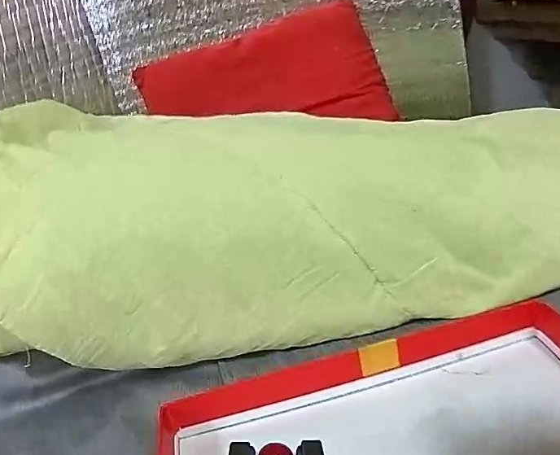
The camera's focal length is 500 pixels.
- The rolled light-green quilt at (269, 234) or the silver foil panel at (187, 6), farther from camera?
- the silver foil panel
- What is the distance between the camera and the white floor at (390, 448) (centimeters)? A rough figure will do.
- 25 cm
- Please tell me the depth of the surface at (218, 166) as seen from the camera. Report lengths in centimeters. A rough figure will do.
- 35 cm
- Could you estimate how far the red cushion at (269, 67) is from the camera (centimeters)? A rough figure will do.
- 83 cm
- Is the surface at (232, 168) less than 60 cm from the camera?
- yep
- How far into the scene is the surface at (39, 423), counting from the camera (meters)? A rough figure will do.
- 0.34 m
